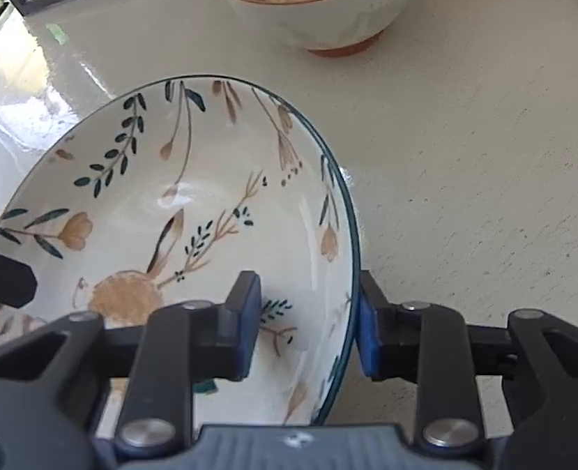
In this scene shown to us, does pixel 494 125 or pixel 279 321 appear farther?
pixel 494 125

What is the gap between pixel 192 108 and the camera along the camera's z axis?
19.4cm

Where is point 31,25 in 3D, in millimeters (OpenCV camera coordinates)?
(-247, -190, 416)

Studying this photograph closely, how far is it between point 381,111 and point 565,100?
0.320ft

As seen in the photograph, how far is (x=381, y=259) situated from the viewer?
0.221 m

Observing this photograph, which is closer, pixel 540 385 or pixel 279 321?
pixel 540 385

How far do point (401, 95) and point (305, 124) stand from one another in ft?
0.386

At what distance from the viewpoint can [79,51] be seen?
364 mm

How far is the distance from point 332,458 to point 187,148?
0.164m

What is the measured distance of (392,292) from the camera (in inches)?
8.39

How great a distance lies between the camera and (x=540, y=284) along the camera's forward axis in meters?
0.195

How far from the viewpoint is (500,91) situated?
0.243 metres

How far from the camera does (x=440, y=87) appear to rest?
0.255 metres

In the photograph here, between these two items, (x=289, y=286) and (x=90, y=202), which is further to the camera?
(x=90, y=202)

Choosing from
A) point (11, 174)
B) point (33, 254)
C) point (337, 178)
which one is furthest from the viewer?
point (11, 174)

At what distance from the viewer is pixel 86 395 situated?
7.6cm

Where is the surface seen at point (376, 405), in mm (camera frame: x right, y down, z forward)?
(33, 68, 193)

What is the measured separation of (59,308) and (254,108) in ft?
0.380

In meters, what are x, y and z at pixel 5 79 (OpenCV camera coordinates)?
(-0.247, -0.126, 0.383)

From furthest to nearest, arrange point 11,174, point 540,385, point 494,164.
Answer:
1. point 11,174
2. point 494,164
3. point 540,385

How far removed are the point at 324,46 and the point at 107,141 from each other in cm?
12.2

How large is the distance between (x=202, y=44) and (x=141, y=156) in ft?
0.485

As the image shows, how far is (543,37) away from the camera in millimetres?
250
